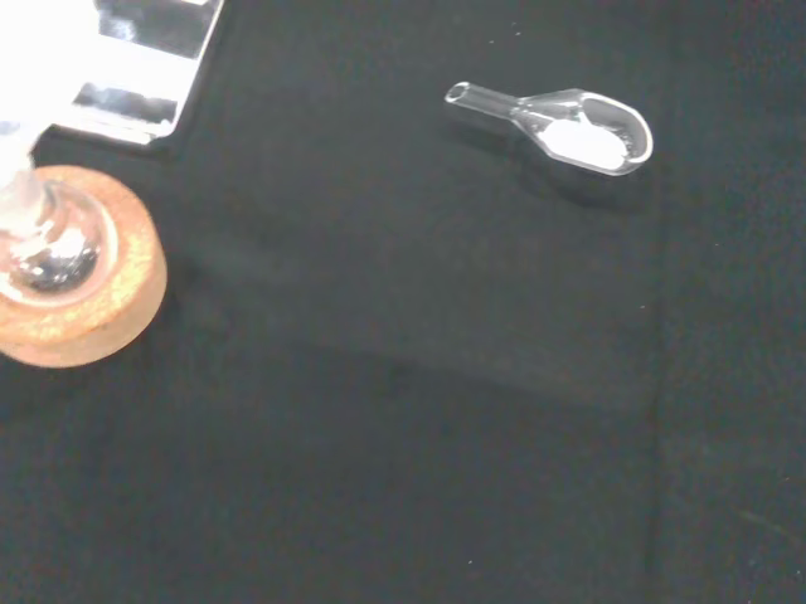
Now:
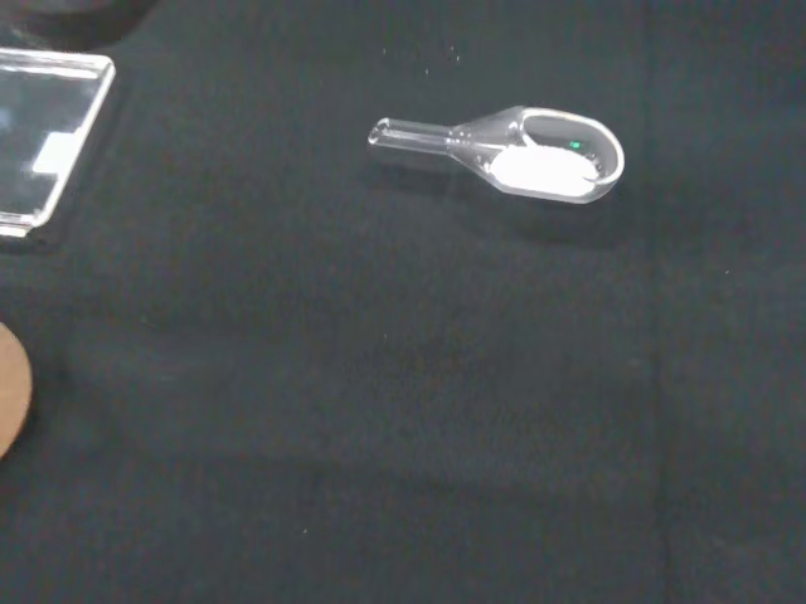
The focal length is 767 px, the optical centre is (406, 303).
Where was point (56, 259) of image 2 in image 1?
[178, 166]
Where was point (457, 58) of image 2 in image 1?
[518, 34]
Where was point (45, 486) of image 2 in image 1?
[182, 353]
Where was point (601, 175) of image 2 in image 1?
[630, 154]
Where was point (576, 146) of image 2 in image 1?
[614, 128]
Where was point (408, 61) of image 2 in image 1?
[477, 30]
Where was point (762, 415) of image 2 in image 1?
[731, 357]
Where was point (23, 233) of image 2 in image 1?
[148, 140]
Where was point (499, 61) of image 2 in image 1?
[552, 42]
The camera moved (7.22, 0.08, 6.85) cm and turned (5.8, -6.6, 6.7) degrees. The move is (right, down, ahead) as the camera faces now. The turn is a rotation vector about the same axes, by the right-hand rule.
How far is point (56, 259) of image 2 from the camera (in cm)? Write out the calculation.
In image 1: (178, 166)
Lens distortion: small
Corrected for the turn = (178, 166) rotated by (-5.8, 6.6, -6.7) degrees = (264, 269)
Parallax in x = 264 - 56 = 208 px
Pixels from centre = 264 - 406 = -142 px
Depth = (focal length × move right - pixels from centre × move ahead) / parallax = (767 × 7.22 - (-142) × 6.85) / 208 = (5537.74 - (-972.7)) / 208 = 6510.44 / 208 = 31.3 cm
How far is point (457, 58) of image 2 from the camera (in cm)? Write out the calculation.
In image 1: (518, 34)
Lens distortion: small
Corrected for the turn = (518, 34) rotated by (-5.8, 6.6, -6.7) degrees = (577, 98)
Parallax in x = 577 - 457 = 120 px
Pixels from centre = 577 - 406 = 171 px
Depth = (focal length × move right - pixels from centre × move ahead) / parallax = (767 × 7.22 - 171 × 6.85) / 120 = (5537.74 - 1171.35) / 120 = 4366.39 / 120 = 36.4 cm
